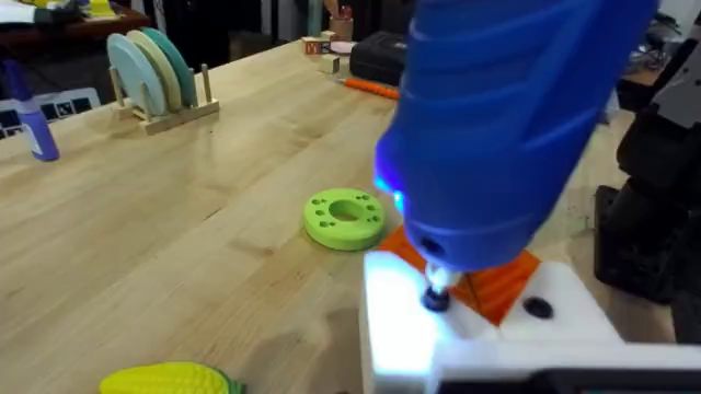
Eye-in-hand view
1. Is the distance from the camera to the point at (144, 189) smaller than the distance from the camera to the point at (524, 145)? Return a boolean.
false
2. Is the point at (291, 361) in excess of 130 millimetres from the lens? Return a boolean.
true
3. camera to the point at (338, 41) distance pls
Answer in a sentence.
The camera is separated from the point at (338, 41) by 993 millimetres.
